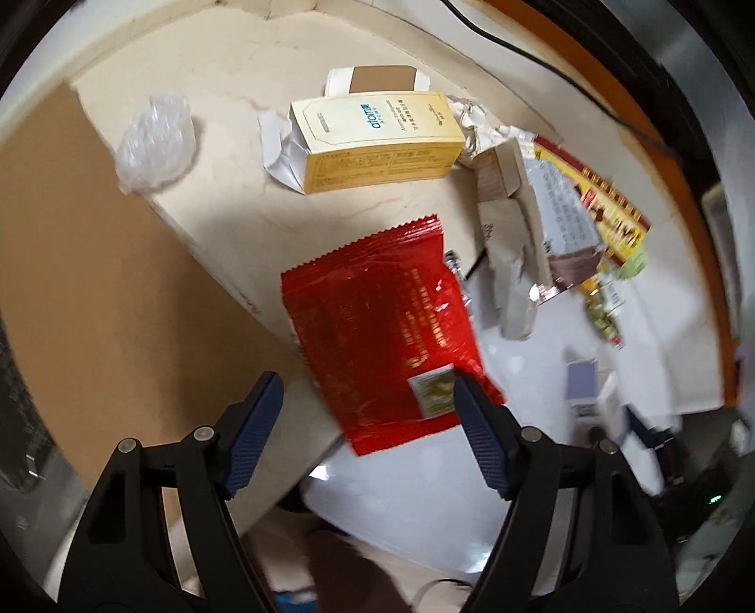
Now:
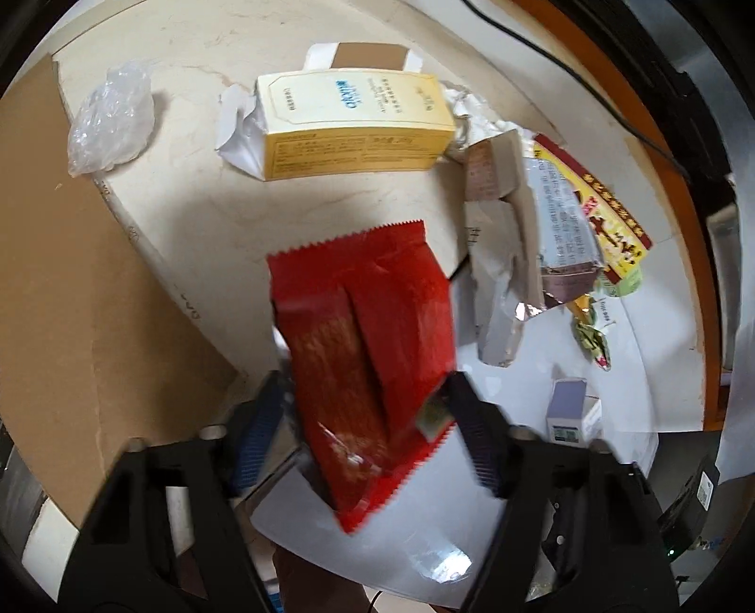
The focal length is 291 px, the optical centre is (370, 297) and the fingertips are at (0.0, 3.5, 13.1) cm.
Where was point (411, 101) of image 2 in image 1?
[425, 118]
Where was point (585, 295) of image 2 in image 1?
[592, 278]
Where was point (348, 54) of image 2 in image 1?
[363, 77]
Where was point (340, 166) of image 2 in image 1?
[370, 179]
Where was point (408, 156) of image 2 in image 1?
[426, 166]
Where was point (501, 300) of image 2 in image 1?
[516, 284]
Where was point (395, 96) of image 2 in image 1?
[411, 115]
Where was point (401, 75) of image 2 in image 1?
[414, 95]
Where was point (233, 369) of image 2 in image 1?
[293, 354]
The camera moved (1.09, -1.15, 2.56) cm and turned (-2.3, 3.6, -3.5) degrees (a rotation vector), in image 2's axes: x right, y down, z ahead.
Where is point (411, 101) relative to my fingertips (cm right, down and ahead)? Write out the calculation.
Match in image 1: (425, 118)
Lens distortion: too large to triangulate
Depth ≈ 15.0 cm
Right of the camera ≈ 2.6 cm
Down from the camera ≈ -12.2 cm
From the fingertips = (right, down, depth) - fingertips = (2.6, -12.2, 15.0) - (0.0, 3.5, 13.1) = (2.6, -15.7, 1.9) cm
Between the fingers? no
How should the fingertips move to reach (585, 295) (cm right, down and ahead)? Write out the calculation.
Match in image 1: (592, 278)
Lens distortion: too large to triangulate
Depth ≈ 22.3 cm
Right of the camera ≈ 20.7 cm
Down from the camera ≈ -0.2 cm
From the fingertips = (right, down, depth) - fingertips = (20.7, -0.2, 22.3) - (0.0, 3.5, 13.1) = (20.7, -3.7, 9.2) cm
Between the fingers? no
